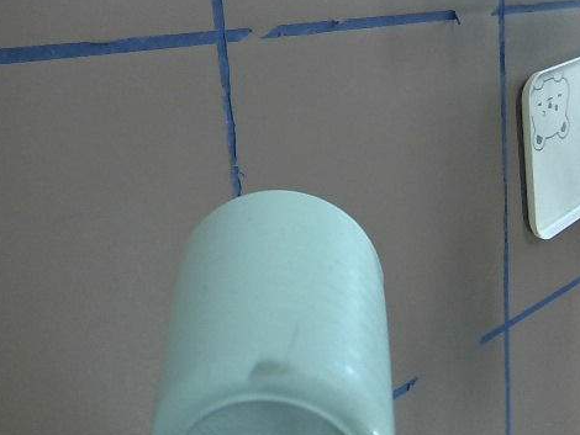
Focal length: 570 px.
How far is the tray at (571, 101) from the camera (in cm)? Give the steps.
True size ≈ 22.3 cm
Edges: (571, 60), (571, 223)
Size in the image = 223 − 60 = 163 px
Distance = focal length × true size ÷ size in the image = 570 × 22.3 ÷ 163 = 78.0 cm
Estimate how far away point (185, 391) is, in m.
0.144
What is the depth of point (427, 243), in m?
0.633
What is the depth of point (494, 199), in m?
0.698
